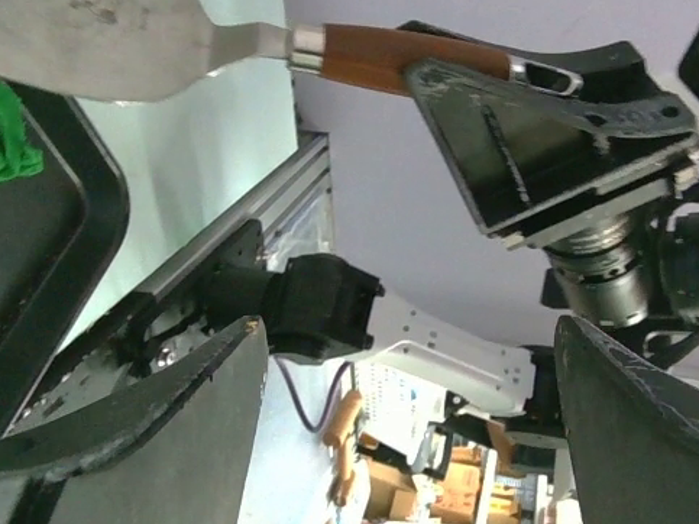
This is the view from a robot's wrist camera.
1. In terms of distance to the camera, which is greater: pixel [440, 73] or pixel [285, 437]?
pixel [285, 437]
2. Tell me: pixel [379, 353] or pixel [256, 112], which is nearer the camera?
pixel [379, 353]
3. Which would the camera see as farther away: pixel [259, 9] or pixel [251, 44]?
pixel [259, 9]
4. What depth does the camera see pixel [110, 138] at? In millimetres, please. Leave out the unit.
441
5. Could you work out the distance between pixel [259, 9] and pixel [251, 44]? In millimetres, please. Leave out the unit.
409
